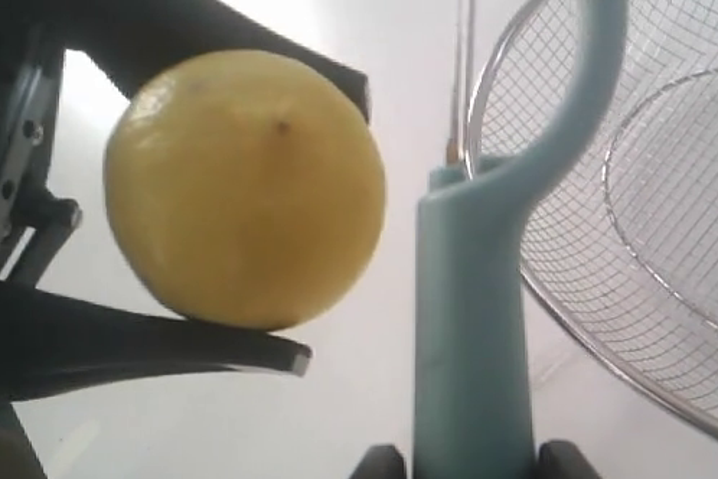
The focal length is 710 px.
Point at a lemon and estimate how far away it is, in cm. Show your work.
Position in the image: (245, 172)
Opposite edges: (105, 190), (384, 190)
Span in pixels = 384 - 105 = 279 px
Real span ≈ 5.2 cm
Distance from the camera = focal length * real span / span in pixels = 710 * 5.2 / 279 = 13.2 cm
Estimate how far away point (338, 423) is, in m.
0.379
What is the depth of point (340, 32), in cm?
49.8
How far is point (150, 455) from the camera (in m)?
0.431
